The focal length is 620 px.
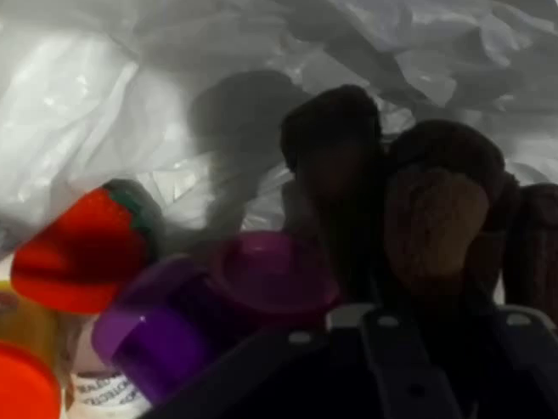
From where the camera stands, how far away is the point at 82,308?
0.221m

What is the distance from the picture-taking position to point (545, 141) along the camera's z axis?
0.224 meters

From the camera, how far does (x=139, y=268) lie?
0.736ft

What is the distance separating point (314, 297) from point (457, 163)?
9.8 cm

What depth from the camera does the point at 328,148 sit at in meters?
0.156

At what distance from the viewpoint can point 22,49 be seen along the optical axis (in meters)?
0.175

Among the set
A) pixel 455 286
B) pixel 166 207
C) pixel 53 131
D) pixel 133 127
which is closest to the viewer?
pixel 455 286

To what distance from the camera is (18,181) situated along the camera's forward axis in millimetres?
192

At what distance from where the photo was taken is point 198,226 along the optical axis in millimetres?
250

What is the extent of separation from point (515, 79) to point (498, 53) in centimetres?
1.4

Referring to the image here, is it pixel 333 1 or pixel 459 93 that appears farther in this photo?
pixel 459 93

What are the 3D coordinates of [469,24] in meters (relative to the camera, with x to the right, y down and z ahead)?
(0.061, -0.059, 0.197)

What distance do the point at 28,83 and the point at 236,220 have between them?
98 mm

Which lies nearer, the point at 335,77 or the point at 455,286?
the point at 455,286

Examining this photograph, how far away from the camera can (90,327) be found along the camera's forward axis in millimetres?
228

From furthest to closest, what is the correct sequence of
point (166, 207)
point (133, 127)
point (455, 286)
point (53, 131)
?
point (166, 207)
point (133, 127)
point (53, 131)
point (455, 286)

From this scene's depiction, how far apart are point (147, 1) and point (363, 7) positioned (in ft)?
0.216

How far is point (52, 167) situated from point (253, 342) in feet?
0.352

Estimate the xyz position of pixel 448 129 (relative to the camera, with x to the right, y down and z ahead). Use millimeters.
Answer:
(41, -20, 151)

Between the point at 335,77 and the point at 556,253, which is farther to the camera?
the point at 335,77

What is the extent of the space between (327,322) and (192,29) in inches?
4.19

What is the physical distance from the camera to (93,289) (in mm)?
219

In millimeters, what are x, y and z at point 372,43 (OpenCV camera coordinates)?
(31, -55, 204)
